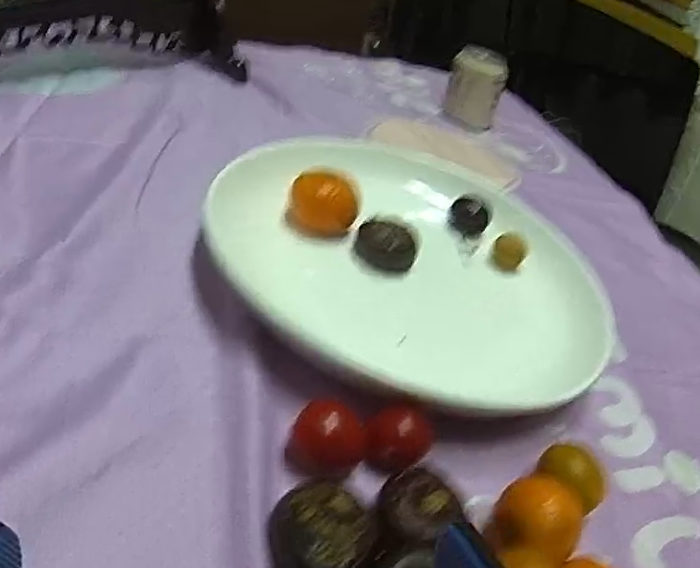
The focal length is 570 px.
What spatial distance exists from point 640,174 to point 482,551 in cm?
173.1

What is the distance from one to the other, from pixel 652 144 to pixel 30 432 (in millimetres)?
1742

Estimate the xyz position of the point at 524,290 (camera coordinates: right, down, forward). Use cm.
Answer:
(12.1, 0.2, 38.2)

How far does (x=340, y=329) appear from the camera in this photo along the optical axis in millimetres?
295

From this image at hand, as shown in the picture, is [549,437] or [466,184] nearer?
[549,437]

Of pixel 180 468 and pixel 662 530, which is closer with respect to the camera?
pixel 180 468

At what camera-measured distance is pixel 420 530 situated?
0.660ft

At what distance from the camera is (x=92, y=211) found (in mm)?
329

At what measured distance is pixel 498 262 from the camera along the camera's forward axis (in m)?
0.40

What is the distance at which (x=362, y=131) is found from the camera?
558 mm

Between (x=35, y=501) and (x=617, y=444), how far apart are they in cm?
29.9

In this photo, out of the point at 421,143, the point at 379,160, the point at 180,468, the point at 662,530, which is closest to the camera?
the point at 180,468

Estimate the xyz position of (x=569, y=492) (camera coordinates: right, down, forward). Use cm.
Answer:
(9.6, 8.2, 21.7)

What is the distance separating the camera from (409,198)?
431 mm

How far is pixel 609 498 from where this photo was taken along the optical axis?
0.26 meters

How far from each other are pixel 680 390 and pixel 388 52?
1.11m

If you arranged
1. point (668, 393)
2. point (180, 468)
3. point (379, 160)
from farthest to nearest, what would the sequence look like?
point (379, 160), point (668, 393), point (180, 468)

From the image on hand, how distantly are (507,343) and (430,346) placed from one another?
0.180 feet

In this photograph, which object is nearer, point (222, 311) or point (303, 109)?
point (222, 311)

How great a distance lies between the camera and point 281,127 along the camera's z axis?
1.692 ft

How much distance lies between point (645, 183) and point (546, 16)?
24.07 inches

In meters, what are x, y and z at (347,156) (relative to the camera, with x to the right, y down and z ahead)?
(0.000, -0.096, 0.425)

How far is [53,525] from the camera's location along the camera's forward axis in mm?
170
